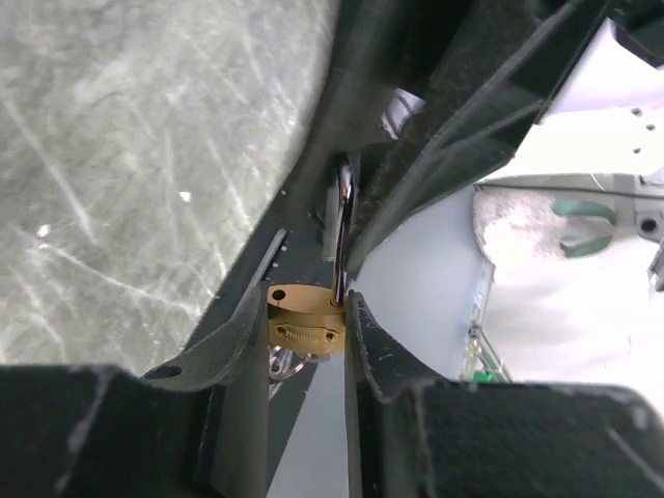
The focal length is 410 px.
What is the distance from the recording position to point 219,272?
1.188 ft

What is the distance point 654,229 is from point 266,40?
2.405ft

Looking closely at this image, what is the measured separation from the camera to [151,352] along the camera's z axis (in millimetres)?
312

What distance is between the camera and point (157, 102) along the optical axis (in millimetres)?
321

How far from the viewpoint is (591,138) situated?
0.40 meters

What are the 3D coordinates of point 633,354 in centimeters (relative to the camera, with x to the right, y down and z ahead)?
(101.8, 34.5, 135.0)

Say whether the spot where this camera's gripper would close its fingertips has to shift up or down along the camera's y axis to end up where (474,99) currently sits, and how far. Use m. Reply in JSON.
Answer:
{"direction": "up", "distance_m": 0.054}

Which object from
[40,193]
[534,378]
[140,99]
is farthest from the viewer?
[534,378]

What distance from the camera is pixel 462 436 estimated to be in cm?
3.1

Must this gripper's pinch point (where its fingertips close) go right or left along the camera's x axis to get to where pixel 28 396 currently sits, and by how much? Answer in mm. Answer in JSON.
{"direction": "left", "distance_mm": 19}

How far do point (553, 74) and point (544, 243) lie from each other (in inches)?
31.57

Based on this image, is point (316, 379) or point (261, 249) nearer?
point (261, 249)

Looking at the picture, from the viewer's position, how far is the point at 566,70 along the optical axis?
0.12 meters

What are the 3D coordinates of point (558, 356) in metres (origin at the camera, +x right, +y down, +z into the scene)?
(0.856, 0.393, 1.512)

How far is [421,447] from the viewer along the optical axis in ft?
0.11

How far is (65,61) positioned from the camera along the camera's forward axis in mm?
271

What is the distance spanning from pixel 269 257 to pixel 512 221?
583mm

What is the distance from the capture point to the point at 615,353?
1.38 m

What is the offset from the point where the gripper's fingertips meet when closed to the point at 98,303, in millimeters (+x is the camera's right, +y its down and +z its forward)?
(-157, 19, 134)

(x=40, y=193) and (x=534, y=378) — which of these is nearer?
(x=40, y=193)

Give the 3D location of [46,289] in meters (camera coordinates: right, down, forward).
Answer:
(-0.183, 0.025, 0.259)

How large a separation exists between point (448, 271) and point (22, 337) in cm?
64.9

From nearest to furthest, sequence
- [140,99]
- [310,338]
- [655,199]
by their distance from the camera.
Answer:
[310,338], [140,99], [655,199]

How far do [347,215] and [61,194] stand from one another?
0.23 meters

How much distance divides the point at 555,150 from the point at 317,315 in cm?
37.9

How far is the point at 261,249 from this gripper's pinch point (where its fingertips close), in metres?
0.26
